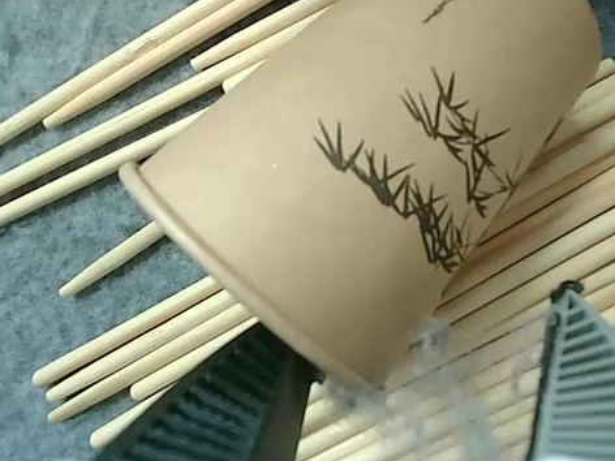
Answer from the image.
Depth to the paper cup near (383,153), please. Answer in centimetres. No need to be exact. 10 centimeters.
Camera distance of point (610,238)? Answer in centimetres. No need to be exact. 15 centimeters.
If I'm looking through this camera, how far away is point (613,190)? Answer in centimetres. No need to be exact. 15 centimeters.
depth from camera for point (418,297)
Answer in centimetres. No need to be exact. 11 centimeters.
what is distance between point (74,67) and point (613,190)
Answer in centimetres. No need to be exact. 17 centimeters.
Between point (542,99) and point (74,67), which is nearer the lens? Point (542,99).
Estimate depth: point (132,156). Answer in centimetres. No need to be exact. 19 centimeters.
